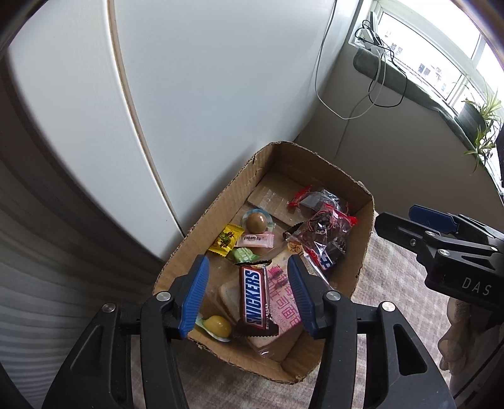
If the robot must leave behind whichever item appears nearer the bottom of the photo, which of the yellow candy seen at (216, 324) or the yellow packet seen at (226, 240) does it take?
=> the yellow packet
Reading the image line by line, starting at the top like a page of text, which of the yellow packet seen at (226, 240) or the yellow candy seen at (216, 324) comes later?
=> the yellow candy
